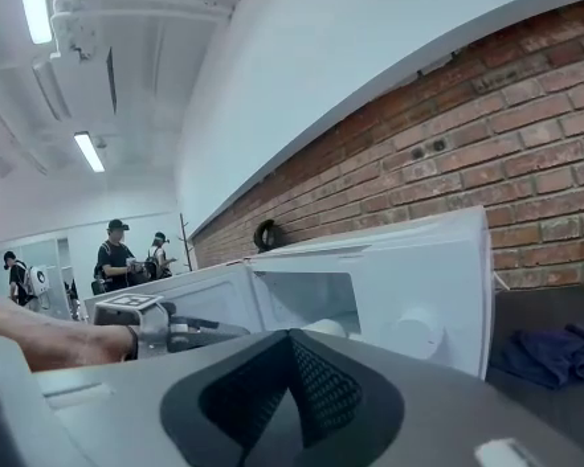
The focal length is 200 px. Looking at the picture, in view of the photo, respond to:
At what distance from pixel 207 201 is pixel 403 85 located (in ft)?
6.799

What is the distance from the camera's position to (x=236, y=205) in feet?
5.956

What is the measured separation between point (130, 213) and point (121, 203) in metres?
0.320

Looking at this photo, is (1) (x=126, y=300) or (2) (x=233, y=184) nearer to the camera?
(1) (x=126, y=300)

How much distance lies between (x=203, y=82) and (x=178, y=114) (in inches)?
46.77

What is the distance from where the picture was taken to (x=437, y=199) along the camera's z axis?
0.524 metres

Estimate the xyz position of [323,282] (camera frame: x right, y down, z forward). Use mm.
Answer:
(99, 153, 607)

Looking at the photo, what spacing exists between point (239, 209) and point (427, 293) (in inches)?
69.16

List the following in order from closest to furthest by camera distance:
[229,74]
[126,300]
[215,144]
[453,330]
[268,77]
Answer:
[453,330] → [126,300] → [268,77] → [229,74] → [215,144]

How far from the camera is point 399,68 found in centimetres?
42.8

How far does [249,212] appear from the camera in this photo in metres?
1.599

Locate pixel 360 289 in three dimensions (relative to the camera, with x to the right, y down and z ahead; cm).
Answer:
(8.0, 6.5, 22.1)

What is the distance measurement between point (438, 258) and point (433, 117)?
0.602 m

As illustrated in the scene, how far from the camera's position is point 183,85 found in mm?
2072

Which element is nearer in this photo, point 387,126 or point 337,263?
point 337,263

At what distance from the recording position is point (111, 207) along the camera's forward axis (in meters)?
3.417

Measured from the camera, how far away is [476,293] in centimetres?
10.5

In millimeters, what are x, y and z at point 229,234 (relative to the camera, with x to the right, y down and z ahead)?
(-674, 14, 2109)

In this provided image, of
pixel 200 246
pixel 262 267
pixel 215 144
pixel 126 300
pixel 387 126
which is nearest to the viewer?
pixel 126 300

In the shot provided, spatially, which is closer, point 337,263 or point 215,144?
point 337,263

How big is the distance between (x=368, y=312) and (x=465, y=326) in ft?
0.363

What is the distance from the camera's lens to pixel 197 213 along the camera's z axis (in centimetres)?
261.5

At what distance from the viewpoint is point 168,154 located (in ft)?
11.855
